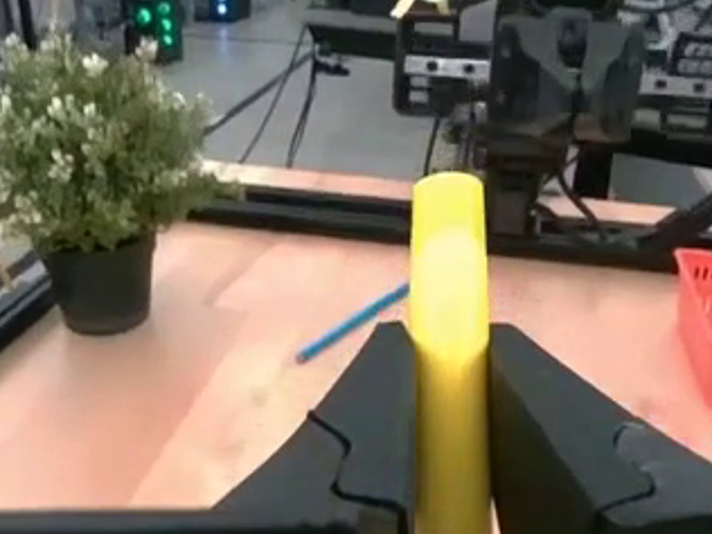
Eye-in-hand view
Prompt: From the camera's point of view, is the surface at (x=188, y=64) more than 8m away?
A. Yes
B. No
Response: B.

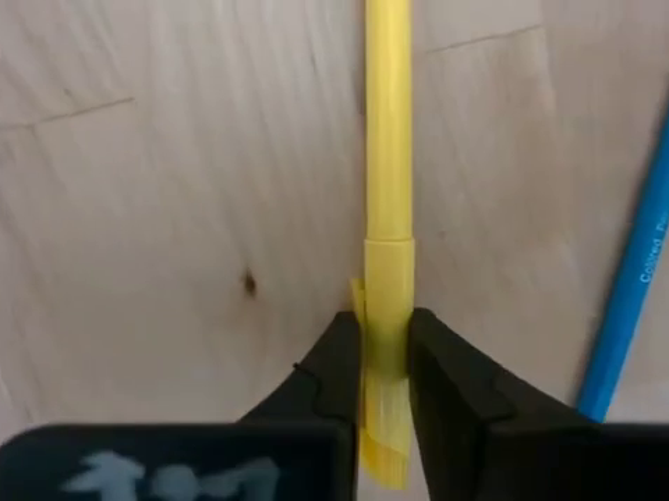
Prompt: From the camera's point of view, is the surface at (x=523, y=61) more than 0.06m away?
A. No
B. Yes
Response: B.

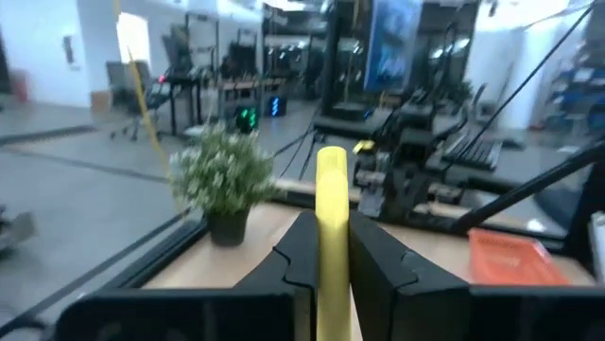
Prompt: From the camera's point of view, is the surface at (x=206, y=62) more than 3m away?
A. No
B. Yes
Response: B.

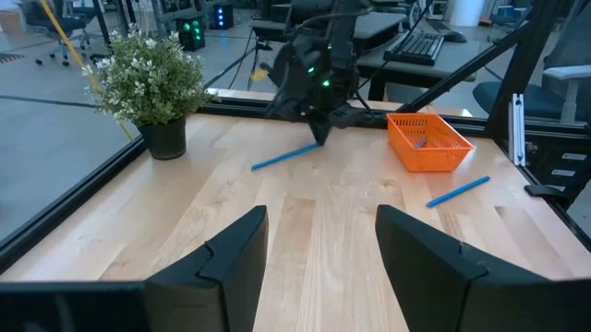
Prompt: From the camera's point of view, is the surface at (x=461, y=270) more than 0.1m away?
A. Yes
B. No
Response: B.

